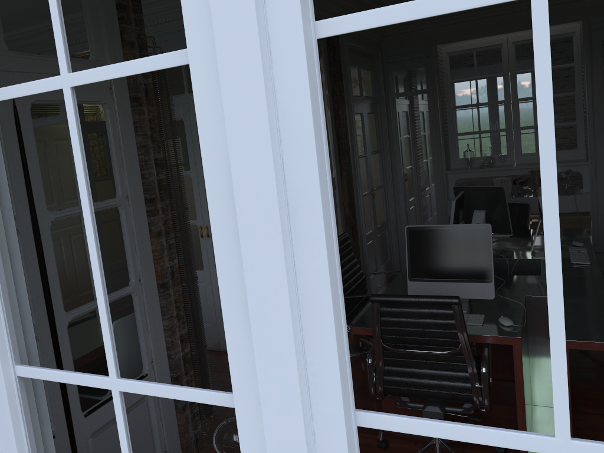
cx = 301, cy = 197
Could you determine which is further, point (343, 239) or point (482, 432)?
point (343, 239)

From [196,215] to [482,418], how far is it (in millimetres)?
2705

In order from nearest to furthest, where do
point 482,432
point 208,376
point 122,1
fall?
point 482,432
point 122,1
point 208,376

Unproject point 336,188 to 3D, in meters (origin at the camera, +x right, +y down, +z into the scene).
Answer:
(0.32, -0.08, 4.86)

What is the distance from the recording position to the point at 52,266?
2.14 meters

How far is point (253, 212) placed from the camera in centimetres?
73

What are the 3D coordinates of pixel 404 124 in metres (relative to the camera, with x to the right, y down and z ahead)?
(1.43, -1.02, 7.32)

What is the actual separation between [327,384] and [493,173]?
229 inches

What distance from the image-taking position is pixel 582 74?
5.69 m

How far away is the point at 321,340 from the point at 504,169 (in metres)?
5.82

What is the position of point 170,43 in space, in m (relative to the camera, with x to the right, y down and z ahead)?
(-1.09, -1.27, 4.34)

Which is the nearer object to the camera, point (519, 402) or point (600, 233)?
point (519, 402)

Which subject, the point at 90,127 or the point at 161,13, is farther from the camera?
the point at 161,13

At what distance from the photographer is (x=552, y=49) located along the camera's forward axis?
5.80 metres

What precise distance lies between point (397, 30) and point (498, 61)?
123 centimetres

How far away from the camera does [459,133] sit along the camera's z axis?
6332 millimetres

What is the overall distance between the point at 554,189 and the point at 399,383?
2265 mm

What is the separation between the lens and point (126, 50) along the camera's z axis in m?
2.55

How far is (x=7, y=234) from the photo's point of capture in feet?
3.85

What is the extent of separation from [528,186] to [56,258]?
28.6ft

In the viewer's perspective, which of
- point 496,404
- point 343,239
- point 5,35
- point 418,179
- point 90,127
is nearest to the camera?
point 90,127

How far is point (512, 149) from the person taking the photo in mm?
6105

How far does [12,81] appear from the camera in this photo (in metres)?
2.02
